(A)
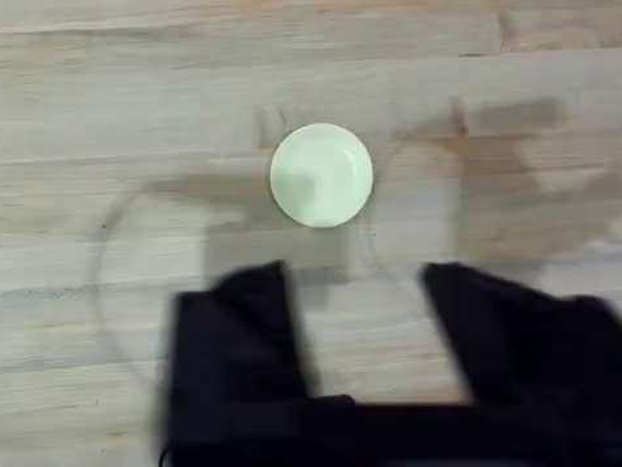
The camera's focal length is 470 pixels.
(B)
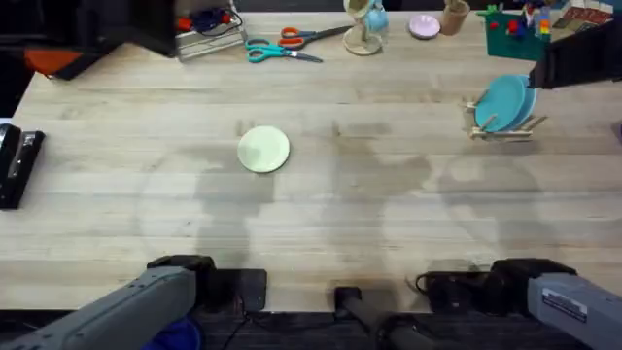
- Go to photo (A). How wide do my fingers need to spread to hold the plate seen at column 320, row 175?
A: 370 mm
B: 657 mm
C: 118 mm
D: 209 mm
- C: 118 mm
